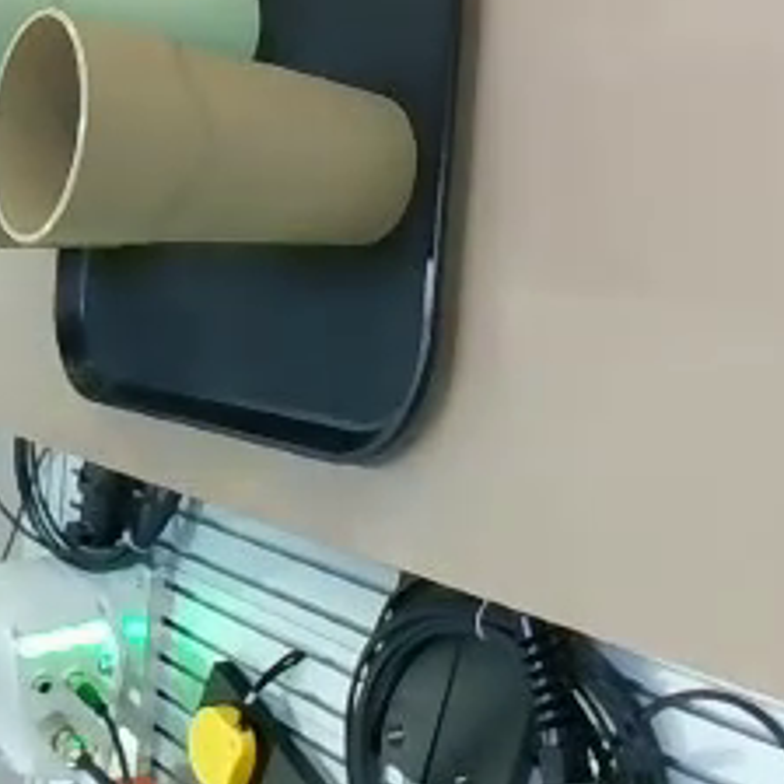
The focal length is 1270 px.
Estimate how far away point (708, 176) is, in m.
0.388
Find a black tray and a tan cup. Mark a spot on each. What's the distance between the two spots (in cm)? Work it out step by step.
Black tray: at (302, 351), depth ≈ 57.5 cm
Tan cup: at (131, 134), depth ≈ 42.3 cm
Offset across the image ≈ 8.9 cm
Depth offset = 57.5 - 42.3 = 15.2 cm
Distance = sqrt(offset across the image^2 + depth offset^2) = sqrt(8.9^2 + 15.2^2) = 17.6 cm
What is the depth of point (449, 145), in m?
0.478
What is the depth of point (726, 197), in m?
0.382
